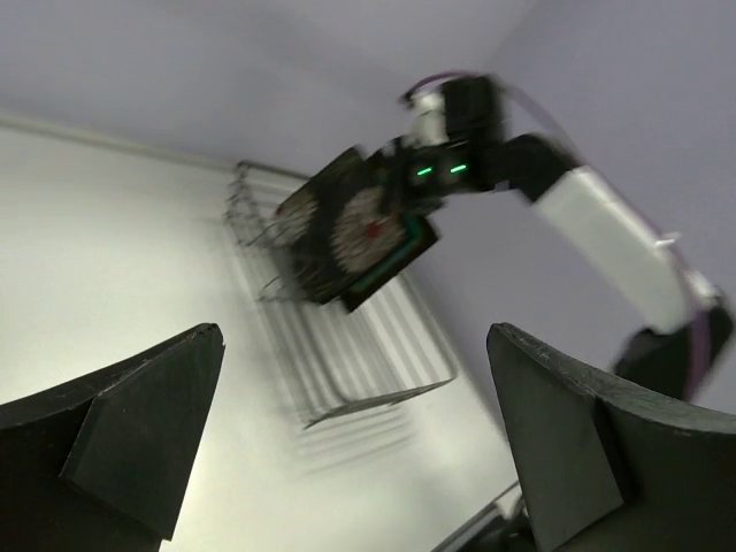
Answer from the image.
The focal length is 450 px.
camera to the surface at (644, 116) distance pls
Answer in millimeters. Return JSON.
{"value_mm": 741}
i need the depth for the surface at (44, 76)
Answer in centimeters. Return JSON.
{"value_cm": 58.7}
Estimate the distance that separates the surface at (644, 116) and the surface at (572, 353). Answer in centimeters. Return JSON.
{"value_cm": 42.4}
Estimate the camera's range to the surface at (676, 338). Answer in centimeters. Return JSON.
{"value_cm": 41.1}
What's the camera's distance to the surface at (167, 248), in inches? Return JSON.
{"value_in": 24.5}
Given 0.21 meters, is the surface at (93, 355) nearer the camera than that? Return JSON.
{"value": false}
